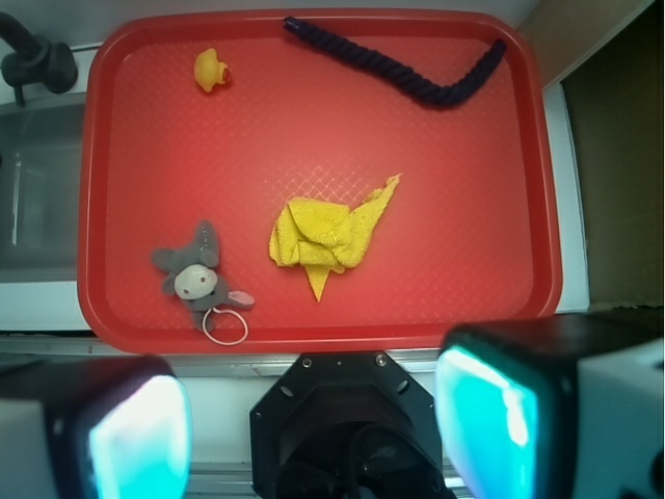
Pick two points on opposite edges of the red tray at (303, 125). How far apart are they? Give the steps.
True size ~ 42.3 cm
Edge pixels: (81, 186), (550, 174)
Size in the image = sqrt((550 - 81)**2 + (186 - 174)**2) = 469 px
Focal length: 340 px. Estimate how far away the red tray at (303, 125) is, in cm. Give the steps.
Depth = focal length * true size / size in the image = 340 * 42.3 / 469 = 30.7 cm
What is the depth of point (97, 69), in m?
0.301
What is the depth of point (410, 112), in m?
0.316
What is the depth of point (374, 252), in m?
0.305
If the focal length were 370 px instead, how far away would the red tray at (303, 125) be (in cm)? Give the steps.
Depth = focal length * true size / size in the image = 370 * 42.3 / 469 = 33.4 cm
